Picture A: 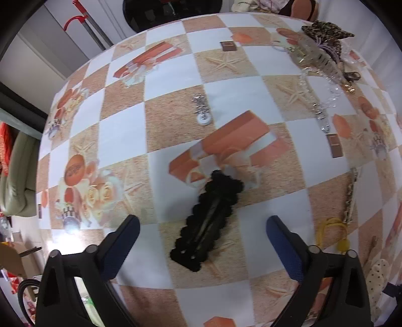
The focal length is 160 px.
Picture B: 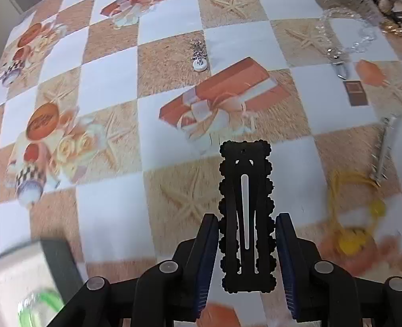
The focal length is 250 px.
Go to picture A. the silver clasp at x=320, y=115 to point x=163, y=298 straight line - 24.5 centimeters.
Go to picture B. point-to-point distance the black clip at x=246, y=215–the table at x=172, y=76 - 14.1 centimeters.
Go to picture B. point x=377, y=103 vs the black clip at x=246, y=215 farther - Point x=377, y=103.
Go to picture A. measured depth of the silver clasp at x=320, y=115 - 12.4 centimeters.
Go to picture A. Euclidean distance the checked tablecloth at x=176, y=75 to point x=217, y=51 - 6.7 centimeters.
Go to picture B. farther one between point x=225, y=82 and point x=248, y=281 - Point x=225, y=82.
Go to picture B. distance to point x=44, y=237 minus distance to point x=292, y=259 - 11.2 centimeters.
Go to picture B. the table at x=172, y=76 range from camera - 20.5 centimeters.
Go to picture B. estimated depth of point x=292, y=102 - 18.3 centimeters.
